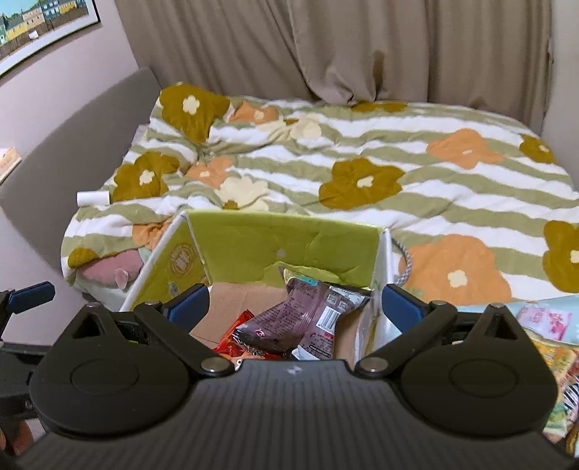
### What is the depth value of pixel (131,336) (cm)?
~8 cm.

### For this image, determine the depth of pixel (484,157). Report lengths in cm.
~71 cm.

### Would you say pixel (406,76) lies more than 53 cm from where the camera is?
Yes.

